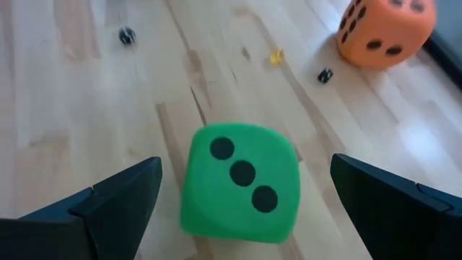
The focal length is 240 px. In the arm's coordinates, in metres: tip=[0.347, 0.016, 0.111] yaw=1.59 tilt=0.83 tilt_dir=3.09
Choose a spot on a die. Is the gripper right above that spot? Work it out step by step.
Die: at (242, 181)
Going straight down, the gripper lands at: (240, 190)
Error right in the image: about 0.001 m
Error up in the image: about 0.006 m
Image right, in the arm's axes = (cos(yaw), sin(yaw)) = (cos(1.59), sin(1.59)) = (-0.019, 1.000)
Image up, in the arm's axes = (-sin(yaw), cos(yaw)) = (-1.000, -0.019)
Move = error right * image right + error up * image up = 0.001 * (-0.019, 1.000) + 0.006 * (-1.000, -0.019) = (-0.006, 0.001) m
Goal = tip + move = (0.347, 0.016) + (-0.006, 0.001) = (0.341, 0.017) m
Length of the move = sqrt((-0.006)^2 + 0.001^2) = 0.006 m
Lined up (within 0.02 m)? 0.006 < 0.02, so yes
